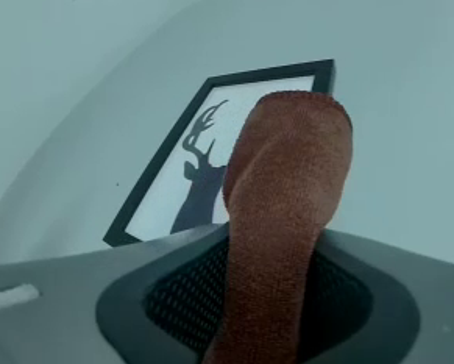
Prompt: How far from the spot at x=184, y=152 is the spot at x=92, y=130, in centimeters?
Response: I'd say 29.0 centimeters.

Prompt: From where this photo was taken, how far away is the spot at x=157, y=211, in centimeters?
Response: Depth: 18.7 centimeters.

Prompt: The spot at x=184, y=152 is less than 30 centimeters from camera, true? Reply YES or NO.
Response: YES

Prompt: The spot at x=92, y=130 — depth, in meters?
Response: I'd estimate 0.404 meters.

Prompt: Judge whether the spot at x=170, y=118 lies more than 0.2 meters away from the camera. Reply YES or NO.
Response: YES

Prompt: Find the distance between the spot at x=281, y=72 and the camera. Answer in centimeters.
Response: Roughly 20.4 centimeters.

